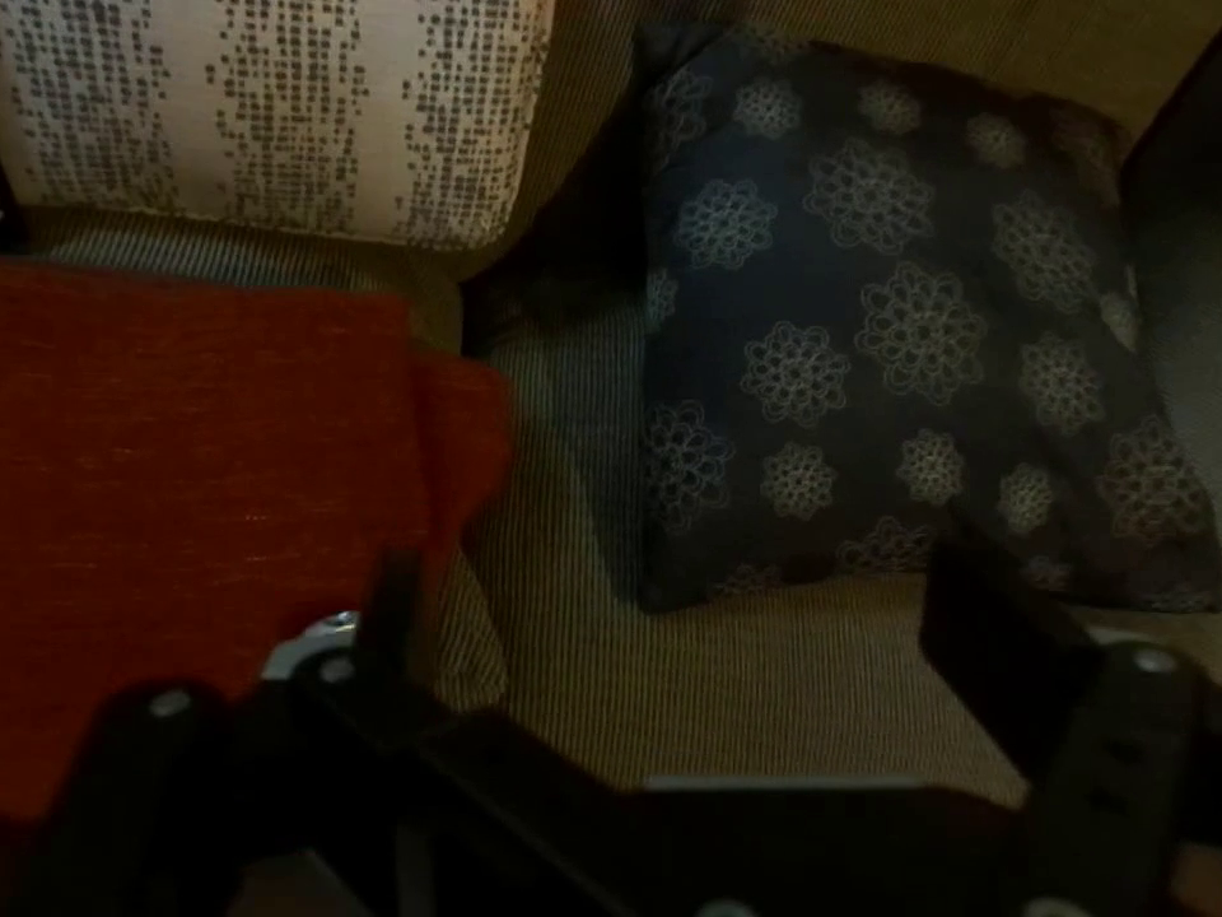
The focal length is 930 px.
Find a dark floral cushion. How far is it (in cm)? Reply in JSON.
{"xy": [903, 399], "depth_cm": 66.7}
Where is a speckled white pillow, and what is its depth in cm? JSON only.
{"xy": [303, 116], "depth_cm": 60.1}
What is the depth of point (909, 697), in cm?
72.5
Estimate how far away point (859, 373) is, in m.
0.665
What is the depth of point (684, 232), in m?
0.713
